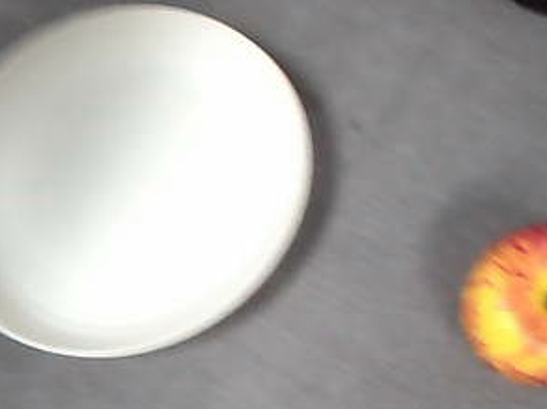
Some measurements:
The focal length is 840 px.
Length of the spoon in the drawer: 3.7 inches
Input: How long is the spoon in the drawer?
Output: The spoon in the drawer is 3.7 inches long.
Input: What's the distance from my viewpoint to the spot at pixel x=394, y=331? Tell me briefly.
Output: The spot at pixel x=394, y=331 is at a depth of 16.3in.
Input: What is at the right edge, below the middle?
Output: A red and yellow apple
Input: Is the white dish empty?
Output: Yes, the white dish is empty.
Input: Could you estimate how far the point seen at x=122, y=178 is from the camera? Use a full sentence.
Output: Looking through the camera, the point seen at x=122, y=178 is about 18.4in away.
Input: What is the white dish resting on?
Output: The white dish is resting on a grey surface.
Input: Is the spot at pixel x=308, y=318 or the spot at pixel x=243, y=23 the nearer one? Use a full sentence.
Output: Of the two, the spot at pixel x=308, y=318 and the spot at pixel x=243, y=23, the one nearest the camera is the spot at pixel x=308, y=318.
